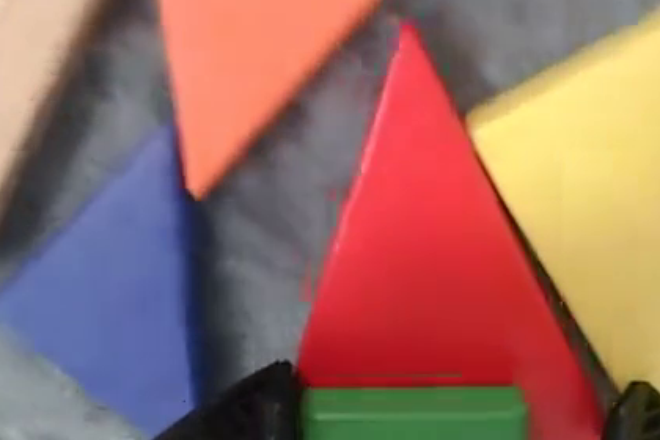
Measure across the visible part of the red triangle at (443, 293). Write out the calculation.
Physical size ≈ 4.0 cm
Endpoints: (299, 364), (523, 255)
Apparent size = √((523 - 299)² + (364 - 255)²) = 249 px
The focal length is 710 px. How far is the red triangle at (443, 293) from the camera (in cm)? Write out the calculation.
Depth = focal length · physical size / apparent size = 710 · 4.0 / 249 = 11.4 cm
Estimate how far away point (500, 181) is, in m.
0.101
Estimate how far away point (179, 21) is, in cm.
8.8
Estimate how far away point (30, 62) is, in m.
0.091
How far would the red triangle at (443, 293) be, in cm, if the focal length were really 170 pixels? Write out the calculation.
Depth = focal length · physical size / apparent size = 170 · 4.0 / 249 = 2.7 cm
